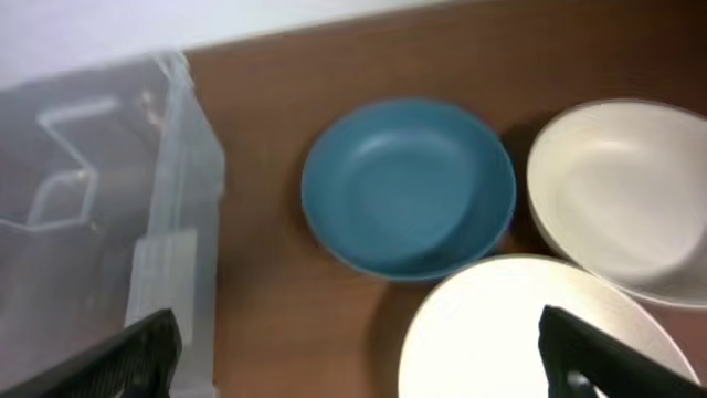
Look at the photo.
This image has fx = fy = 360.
Operator: To point the jaws dead-on at the white plate near (497, 333), how much should they move horizontally and vertically in the gripper frame?
A: 126 mm right, then 164 mm down
B: 126 mm left, then 164 mm up
C: 126 mm left, then 164 mm down
D: 126 mm right, then 164 mm up
Robot: A
Operator: How far in front of the end effector tip, along its axis, is the cream bowl near (619, 192)?
A: 257 mm
B: 155 mm
C: 93 mm
Robot: A
Operator: Should the end effector go left or right so it's aligned with the blue plate near (409, 182)?
A: left
B: right
Robot: B
Operator: How far in front of the end effector tip, along its axis, is the white plate near (497, 333)?
A: 30 mm
B: 92 mm
C: 52 mm
D: 161 mm
Robot: D
Operator: How much more must the gripper move forward for its fingers to be level with the blue plate near (409, 182)?
A: 1614 mm
B: 910 mm
C: 513 mm
D: 289 mm
Robot: D
Operator: Need to know: does aligning with the cream bowl near (619, 192) require a leftward move of the jaws?
A: No
B: Yes
Robot: A
